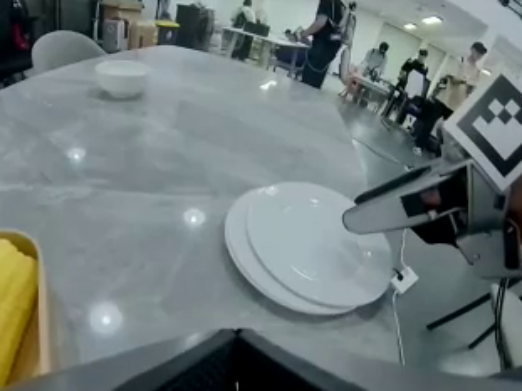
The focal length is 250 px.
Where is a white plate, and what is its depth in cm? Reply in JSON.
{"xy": [297, 234], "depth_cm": 24.4}
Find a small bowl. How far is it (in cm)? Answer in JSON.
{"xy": [121, 78], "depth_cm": 36.9}
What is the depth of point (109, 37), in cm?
288.8
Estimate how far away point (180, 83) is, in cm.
53.4
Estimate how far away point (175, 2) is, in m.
3.506
